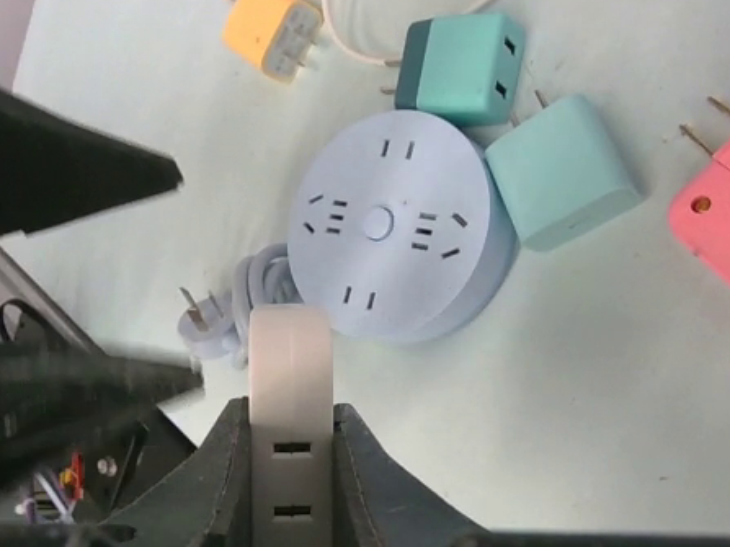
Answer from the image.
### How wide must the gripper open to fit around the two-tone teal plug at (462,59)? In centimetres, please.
5.0 cm.

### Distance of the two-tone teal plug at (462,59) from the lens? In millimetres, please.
258 mm.

